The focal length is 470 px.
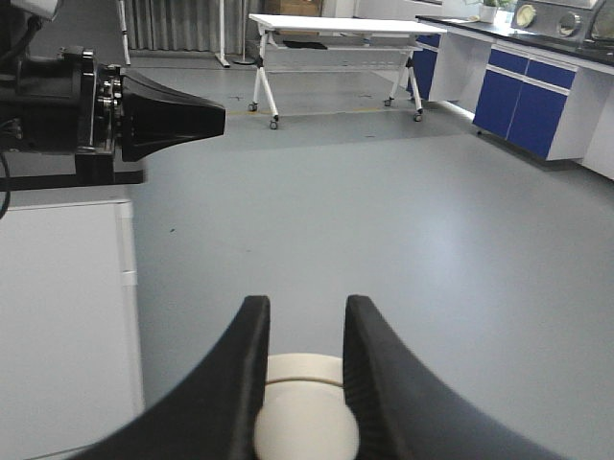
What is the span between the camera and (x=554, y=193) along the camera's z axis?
2.830 meters

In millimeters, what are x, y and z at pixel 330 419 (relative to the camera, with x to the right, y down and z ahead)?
(5, 40, 91)

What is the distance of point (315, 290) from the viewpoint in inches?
71.15

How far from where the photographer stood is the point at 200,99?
34.7 centimetres

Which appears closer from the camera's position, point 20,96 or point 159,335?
point 20,96

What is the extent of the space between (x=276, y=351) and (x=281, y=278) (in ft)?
1.249

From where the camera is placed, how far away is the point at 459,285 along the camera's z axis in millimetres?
1916

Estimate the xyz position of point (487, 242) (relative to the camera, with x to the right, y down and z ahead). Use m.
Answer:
(0.860, 0.147, 2.246)

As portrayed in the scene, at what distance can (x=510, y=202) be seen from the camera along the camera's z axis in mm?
2672

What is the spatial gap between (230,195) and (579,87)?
7.208 ft

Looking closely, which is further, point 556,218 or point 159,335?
point 556,218

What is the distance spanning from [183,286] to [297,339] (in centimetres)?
49.1

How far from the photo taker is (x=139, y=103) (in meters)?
0.315

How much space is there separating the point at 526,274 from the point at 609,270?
16.09 inches

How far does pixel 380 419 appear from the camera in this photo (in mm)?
72

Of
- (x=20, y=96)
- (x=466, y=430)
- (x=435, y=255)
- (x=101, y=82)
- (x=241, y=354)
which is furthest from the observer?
(x=435, y=255)

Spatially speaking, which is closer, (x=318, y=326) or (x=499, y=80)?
(x=318, y=326)

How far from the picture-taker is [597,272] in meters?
2.086

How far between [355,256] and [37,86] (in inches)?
71.57

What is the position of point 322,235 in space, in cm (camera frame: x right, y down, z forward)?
(8.2, 10.8, 218.8)

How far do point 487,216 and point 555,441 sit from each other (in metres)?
1.378

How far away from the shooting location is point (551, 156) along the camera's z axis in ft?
10.202

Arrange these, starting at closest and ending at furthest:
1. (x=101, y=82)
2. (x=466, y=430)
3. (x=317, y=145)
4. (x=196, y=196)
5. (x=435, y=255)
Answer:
1. (x=466, y=430)
2. (x=101, y=82)
3. (x=435, y=255)
4. (x=196, y=196)
5. (x=317, y=145)
